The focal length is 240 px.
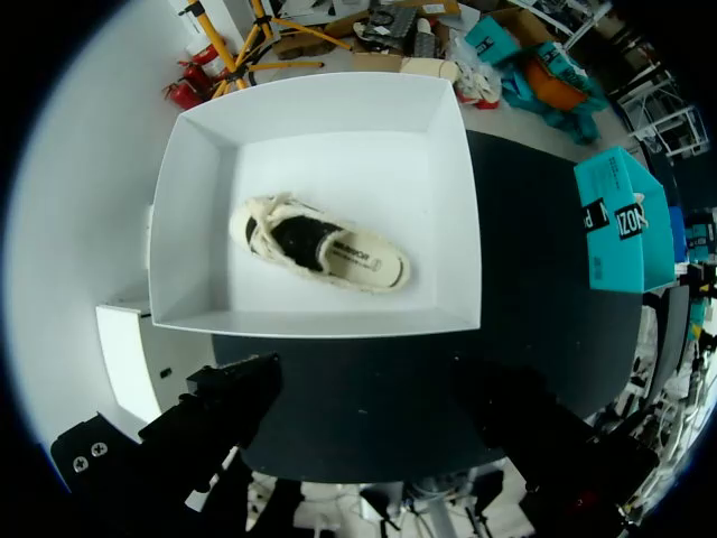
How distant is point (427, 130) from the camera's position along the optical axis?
328 millimetres

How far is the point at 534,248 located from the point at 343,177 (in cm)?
35.5

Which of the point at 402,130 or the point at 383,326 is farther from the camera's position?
the point at 402,130

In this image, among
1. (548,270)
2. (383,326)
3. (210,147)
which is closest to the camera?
(383,326)

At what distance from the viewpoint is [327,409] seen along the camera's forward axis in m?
0.34

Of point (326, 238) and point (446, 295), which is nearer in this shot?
point (326, 238)

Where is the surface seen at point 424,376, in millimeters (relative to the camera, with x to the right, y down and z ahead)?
(93, 160, 347)

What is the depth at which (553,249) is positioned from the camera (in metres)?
0.35

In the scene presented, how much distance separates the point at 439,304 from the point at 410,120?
0.28 m

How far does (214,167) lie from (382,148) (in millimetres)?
292

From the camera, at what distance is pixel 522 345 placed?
34.9 centimetres

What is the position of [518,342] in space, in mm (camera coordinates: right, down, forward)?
(273, 119, 349)

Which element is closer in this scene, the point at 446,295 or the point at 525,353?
the point at 446,295

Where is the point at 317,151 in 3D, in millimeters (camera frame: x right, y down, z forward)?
(-77, -199, 338)

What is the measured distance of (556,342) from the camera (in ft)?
1.15

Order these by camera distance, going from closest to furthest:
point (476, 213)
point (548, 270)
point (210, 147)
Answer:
point (476, 213) < point (210, 147) < point (548, 270)

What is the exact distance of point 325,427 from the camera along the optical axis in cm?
34.5

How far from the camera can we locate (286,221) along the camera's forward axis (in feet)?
0.92

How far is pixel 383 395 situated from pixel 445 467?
0.25m

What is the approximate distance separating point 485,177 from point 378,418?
0.45 m

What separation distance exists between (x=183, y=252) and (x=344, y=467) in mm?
471

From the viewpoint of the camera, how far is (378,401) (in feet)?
1.14

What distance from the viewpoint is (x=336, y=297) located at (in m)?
0.34
